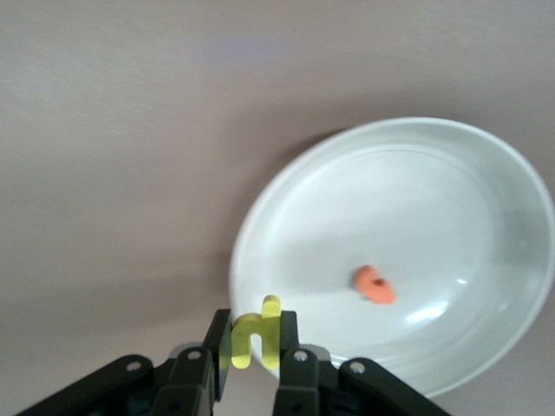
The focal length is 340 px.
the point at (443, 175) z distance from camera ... 20.6 cm.
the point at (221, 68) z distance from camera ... 18.5 cm.
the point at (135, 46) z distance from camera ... 17.9 cm.
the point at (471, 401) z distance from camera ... 27.3 cm.
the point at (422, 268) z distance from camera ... 22.8 cm.
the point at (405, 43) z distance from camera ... 18.6 cm.
